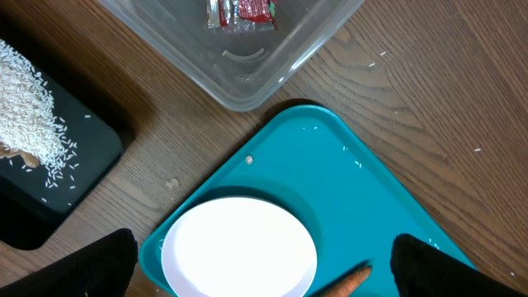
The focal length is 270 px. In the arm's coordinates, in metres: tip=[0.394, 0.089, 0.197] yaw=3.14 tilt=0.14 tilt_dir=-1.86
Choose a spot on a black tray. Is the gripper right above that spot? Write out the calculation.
Black tray: at (31, 215)
Going straight down, the gripper lands at: (256, 121)
Offset right in the image ~ -0.263 m
Offset up in the image ~ -0.111 m
Image right, in the arm's axes = (cos(yaw), sin(yaw)) = (cos(3.14), sin(3.14)) = (-1.000, 0.002)
Image up, in the arm's axes = (-sin(yaw), cos(yaw)) = (-0.002, -1.000)
Move = offset right * image right + offset up * image up = -0.263 * (-1.000, 0.002) + (-0.111) * (-0.002, -1.000) = (0.263, 0.110) m
New position = tip + move = (0.394, 0.089) + (0.263, 0.110) = (0.657, 0.199) m
Length of the move = sqrt(0.263**2 + 0.110**2) = 0.285 m
Lined up (within 0.02 m)? 0.285 >= 0.02, so no
